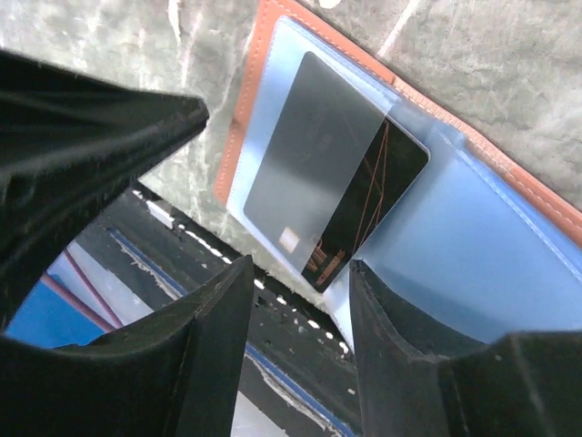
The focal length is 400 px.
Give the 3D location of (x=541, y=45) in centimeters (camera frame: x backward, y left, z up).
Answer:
(-9.3, -6.2, 4.3)

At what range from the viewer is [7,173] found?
105mm

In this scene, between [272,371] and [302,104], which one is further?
[272,371]

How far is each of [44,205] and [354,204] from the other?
0.097 meters

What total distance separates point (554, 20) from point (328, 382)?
19.1cm

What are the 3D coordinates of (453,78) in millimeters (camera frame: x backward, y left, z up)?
(-110, -47, 40)

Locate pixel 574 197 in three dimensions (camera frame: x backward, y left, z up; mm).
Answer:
(-101, -76, 6)

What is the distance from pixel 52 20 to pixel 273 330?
249mm

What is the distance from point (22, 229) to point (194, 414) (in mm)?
77

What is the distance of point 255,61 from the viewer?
0.159 meters

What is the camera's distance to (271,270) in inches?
8.31

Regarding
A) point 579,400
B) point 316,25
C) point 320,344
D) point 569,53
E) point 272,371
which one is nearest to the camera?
point 579,400

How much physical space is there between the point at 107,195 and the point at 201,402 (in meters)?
0.088

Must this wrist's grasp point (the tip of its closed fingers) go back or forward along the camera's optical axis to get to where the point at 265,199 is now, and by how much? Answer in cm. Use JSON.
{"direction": "forward", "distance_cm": 2.7}

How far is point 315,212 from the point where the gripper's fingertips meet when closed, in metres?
0.022

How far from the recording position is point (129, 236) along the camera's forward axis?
0.325 meters

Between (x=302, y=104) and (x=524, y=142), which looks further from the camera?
(x=302, y=104)

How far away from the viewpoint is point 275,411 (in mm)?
266

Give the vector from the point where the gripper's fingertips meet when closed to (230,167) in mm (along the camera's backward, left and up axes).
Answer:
(-49, 33, 43)

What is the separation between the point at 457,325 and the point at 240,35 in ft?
0.452

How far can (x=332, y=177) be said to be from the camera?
14.4 centimetres

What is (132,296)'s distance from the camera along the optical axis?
371 millimetres

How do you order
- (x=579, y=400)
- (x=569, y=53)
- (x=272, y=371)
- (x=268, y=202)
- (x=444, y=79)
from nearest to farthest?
(x=579, y=400) → (x=569, y=53) → (x=444, y=79) → (x=268, y=202) → (x=272, y=371)

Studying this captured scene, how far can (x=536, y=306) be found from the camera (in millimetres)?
113

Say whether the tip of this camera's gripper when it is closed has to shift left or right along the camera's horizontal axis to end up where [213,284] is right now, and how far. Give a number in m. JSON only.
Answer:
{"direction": "left", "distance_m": 0.026}

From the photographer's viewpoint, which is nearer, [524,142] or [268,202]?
[524,142]

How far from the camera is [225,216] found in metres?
0.220
